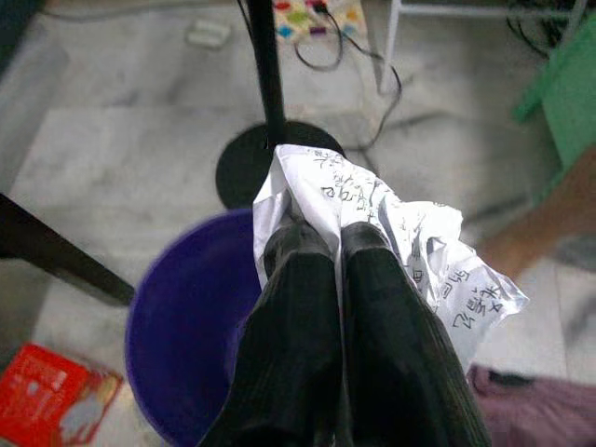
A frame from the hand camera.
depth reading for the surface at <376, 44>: 1003 millimetres
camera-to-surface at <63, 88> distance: 958 millimetres
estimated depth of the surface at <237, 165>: 824 millimetres
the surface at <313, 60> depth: 985 millimetres
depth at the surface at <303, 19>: 1065 millimetres
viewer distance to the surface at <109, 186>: 833 millimetres
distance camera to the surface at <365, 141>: 867 millimetres
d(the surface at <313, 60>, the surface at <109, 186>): 589 millimetres
